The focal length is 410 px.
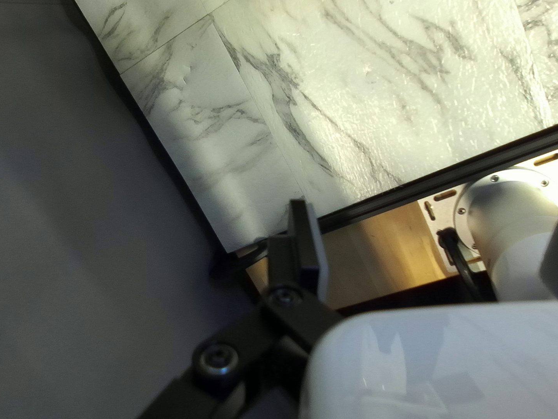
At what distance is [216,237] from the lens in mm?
671

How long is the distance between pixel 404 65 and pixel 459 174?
0.154 meters

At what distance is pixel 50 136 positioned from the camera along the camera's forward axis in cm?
47.5

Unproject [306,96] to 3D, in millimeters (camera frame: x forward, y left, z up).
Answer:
(553, -35, 144)

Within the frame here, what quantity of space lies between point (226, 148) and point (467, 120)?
0.311 metres

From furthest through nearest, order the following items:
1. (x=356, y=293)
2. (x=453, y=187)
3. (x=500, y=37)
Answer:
(x=356, y=293)
(x=453, y=187)
(x=500, y=37)

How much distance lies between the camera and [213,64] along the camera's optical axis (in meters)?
0.559

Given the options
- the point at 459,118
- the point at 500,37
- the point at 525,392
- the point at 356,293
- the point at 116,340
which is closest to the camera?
the point at 525,392

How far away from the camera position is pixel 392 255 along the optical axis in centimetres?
62.7

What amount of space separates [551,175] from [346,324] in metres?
0.558

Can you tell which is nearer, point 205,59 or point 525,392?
point 525,392

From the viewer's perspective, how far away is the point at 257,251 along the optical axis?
63.4 cm

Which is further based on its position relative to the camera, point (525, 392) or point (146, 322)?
point (146, 322)

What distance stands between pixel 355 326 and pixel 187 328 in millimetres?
525

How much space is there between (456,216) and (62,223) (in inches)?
19.13

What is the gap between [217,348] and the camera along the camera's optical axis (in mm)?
95

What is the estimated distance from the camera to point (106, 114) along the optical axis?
0.574 m

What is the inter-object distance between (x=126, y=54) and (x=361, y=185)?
36.6cm

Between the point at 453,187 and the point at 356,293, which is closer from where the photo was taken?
the point at 453,187

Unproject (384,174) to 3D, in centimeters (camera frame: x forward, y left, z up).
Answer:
(57.3, -14.0, 4.7)

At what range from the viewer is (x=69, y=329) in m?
0.407

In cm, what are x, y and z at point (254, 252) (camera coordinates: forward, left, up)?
(63.8, 3.8, -6.5)

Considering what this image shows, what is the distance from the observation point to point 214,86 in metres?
0.570
